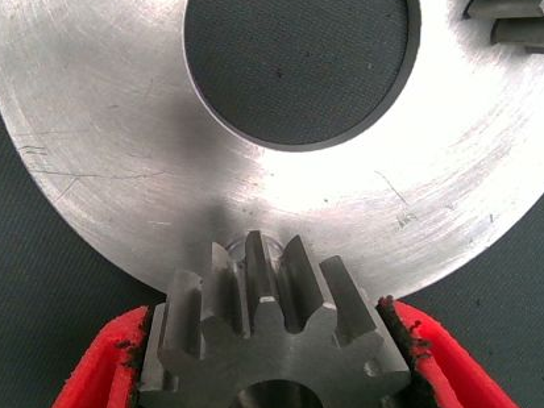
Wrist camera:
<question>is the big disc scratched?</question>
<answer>yes, it has a few scratches</answer>
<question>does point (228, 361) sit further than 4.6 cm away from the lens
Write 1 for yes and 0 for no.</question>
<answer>1</answer>
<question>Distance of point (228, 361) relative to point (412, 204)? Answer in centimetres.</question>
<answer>6.8</answer>
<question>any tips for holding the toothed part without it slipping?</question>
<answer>grip it firmly on opposite sides and keep it level so it doesn't twist out of the jaws.</answer>
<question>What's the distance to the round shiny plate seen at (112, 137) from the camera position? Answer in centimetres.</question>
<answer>11.2</answer>
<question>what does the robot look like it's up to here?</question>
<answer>assembling gears</answer>
